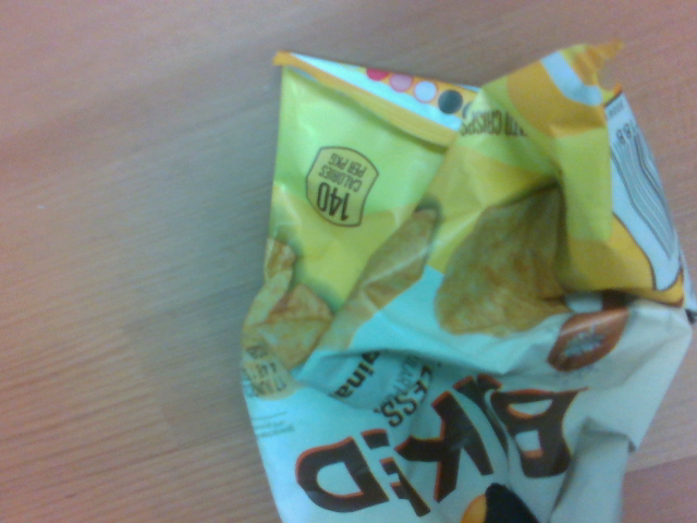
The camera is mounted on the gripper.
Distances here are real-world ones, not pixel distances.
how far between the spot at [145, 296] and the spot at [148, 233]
Looks like 1.5cm.
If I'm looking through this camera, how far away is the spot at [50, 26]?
It's roughly 12.7cm from the lens.
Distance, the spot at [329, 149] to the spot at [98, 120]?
Roughly 4.9cm in a straight line.
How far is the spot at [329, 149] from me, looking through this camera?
12.3cm.
